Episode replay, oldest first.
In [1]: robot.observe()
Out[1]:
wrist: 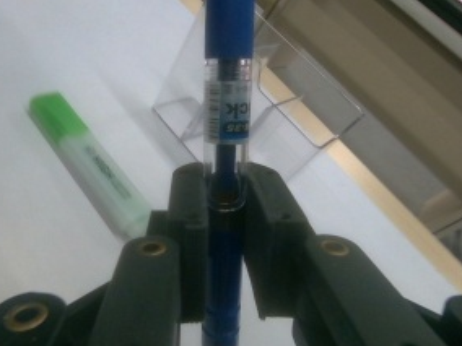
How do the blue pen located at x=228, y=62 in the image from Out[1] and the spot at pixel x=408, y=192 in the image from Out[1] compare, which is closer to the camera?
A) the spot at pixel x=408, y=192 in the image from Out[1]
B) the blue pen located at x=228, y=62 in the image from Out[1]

B) the blue pen located at x=228, y=62 in the image from Out[1]

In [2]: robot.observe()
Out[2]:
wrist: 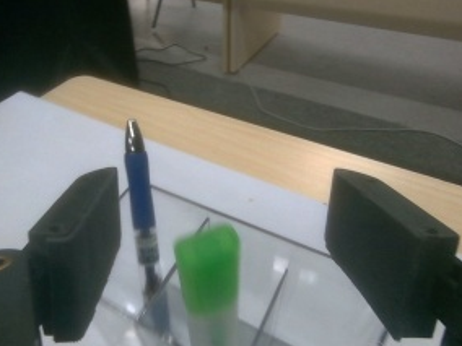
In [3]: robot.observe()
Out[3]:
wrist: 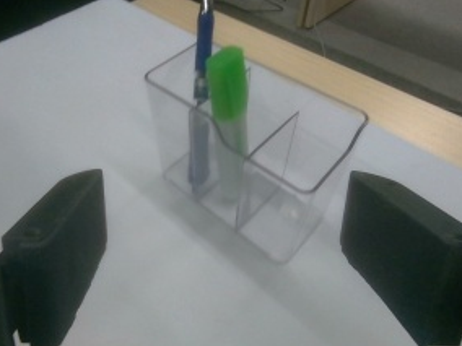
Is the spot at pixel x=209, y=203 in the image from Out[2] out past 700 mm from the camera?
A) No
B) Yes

A) No

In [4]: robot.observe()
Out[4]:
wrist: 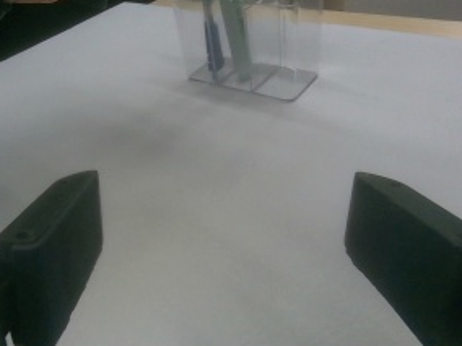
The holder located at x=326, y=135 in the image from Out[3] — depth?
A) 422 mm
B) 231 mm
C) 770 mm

B) 231 mm

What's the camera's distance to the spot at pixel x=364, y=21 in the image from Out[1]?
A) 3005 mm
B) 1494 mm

B) 1494 mm

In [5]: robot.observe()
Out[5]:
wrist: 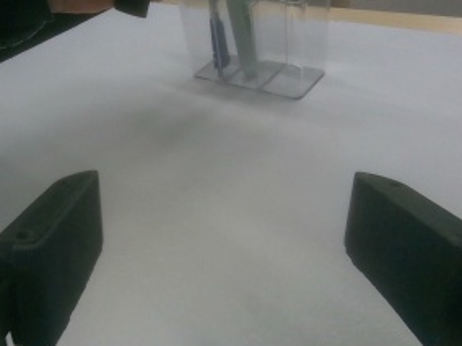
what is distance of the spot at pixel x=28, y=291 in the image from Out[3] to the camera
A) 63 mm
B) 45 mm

A) 63 mm

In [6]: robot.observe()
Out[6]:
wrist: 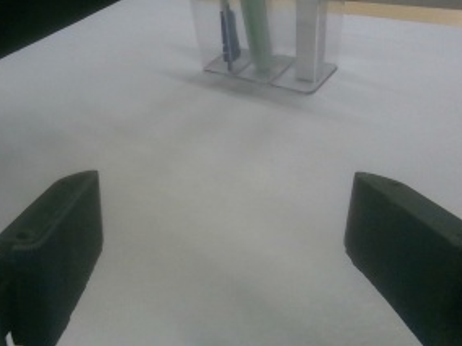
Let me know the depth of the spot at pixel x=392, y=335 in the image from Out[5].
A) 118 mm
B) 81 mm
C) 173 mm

C) 173 mm

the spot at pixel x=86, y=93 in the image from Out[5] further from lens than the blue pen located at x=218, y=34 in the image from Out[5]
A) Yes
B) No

A) Yes

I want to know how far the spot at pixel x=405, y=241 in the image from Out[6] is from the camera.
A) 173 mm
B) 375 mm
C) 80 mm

C) 80 mm

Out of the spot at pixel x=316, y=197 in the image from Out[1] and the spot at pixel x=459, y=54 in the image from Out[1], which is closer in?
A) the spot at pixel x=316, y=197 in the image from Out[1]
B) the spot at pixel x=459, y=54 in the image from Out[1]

A) the spot at pixel x=316, y=197 in the image from Out[1]

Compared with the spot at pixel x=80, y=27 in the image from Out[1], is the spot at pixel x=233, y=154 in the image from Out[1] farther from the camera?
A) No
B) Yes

A) No

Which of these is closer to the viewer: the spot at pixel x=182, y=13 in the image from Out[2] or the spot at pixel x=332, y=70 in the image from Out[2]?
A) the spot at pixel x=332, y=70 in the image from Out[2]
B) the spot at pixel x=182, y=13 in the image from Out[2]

A) the spot at pixel x=332, y=70 in the image from Out[2]

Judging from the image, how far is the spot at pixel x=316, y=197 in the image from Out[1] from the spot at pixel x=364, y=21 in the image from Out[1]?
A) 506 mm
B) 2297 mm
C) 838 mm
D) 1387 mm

D) 1387 mm

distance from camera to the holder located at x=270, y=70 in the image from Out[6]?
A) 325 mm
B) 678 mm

A) 325 mm

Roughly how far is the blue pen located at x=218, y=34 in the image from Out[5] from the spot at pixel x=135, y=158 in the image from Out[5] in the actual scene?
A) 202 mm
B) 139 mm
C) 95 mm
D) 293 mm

B) 139 mm

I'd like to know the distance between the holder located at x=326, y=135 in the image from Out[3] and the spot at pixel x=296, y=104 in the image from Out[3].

27 mm.

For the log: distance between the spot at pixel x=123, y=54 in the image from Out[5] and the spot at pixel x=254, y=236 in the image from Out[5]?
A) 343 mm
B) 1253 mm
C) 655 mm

A) 343 mm

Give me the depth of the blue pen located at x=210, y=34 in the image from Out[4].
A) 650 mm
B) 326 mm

B) 326 mm

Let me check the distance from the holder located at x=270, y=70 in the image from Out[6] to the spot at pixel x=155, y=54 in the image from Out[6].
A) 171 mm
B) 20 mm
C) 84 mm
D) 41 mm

A) 171 mm

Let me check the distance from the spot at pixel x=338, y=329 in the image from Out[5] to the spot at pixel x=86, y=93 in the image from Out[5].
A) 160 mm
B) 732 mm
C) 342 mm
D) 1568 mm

C) 342 mm

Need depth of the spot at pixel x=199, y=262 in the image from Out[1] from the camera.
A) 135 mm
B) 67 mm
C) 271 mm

B) 67 mm

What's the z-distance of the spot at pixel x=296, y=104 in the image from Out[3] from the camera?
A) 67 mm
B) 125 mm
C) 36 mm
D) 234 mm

D) 234 mm

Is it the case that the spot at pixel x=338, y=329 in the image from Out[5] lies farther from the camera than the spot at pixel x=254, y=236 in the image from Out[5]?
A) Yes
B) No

B) No

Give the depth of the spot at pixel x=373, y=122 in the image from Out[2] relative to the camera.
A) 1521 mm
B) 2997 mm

A) 1521 mm

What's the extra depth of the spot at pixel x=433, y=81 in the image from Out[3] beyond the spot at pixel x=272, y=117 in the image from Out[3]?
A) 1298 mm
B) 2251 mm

A) 1298 mm

